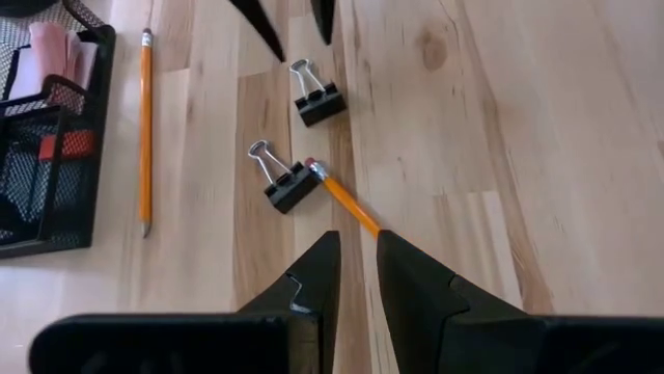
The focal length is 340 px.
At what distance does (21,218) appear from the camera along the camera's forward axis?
260mm

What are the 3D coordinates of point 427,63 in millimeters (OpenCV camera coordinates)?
(68, -92, 244)

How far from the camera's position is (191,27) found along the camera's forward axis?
29.6cm

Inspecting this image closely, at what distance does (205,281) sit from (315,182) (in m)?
0.10

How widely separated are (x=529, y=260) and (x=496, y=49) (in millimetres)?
148

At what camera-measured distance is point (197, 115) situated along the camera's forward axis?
0.878 ft

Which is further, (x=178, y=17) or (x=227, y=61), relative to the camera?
(x=178, y=17)

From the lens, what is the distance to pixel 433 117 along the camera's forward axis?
0.760 ft

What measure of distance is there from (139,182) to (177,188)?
34mm

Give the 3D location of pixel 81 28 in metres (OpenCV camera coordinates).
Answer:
(-0.228, -0.145, 0.299)

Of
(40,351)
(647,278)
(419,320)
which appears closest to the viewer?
(40,351)

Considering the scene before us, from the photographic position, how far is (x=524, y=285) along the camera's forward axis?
19.2cm

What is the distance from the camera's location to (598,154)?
205 millimetres

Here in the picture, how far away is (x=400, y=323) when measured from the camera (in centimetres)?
8.1

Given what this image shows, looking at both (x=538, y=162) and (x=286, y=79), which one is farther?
(x=286, y=79)

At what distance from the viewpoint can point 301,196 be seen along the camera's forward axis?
22.9 cm

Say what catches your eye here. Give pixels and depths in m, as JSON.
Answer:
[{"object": "orange pencil", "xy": [348, 199], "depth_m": 0.219}]

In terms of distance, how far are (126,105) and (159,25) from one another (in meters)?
0.08
